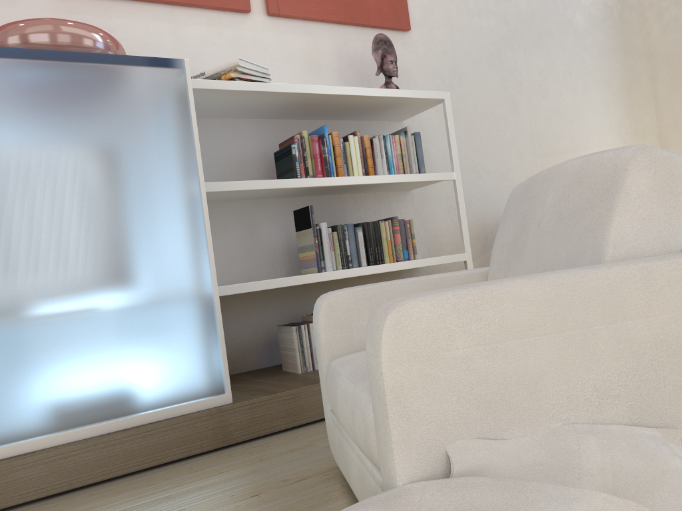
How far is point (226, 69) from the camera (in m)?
2.94
